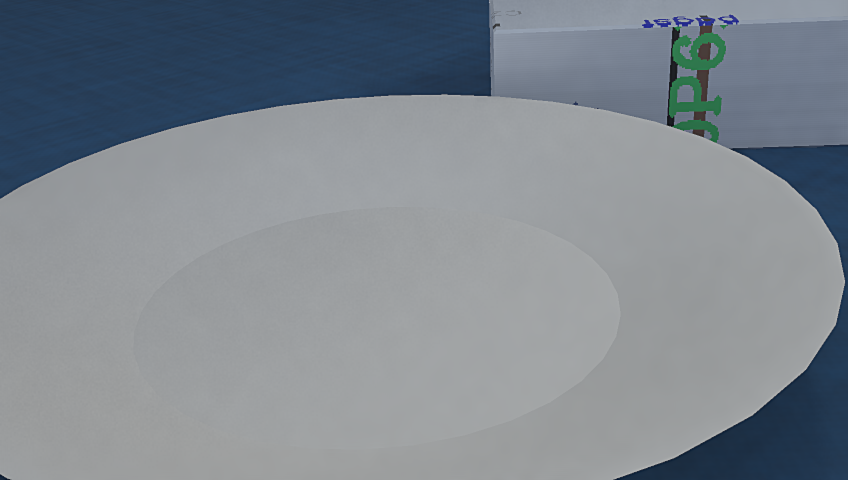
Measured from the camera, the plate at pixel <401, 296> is 19.3 cm away.
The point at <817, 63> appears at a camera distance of 25.4 cm.
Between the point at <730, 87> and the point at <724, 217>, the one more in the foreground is the point at <724, 217>.
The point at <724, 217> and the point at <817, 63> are 8.5 cm apart.
